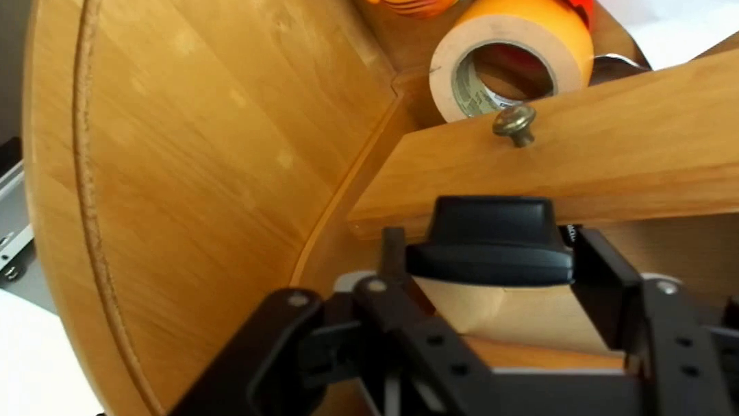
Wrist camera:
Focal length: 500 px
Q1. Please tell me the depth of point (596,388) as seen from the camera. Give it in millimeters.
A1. 90 millimeters.

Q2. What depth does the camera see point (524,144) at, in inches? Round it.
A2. 9 inches.

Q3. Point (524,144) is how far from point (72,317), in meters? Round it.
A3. 0.25 meters.

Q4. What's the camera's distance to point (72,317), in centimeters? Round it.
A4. 28 centimeters.

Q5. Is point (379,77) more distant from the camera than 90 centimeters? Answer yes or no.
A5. No.

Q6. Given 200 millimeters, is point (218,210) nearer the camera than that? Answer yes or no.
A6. No.

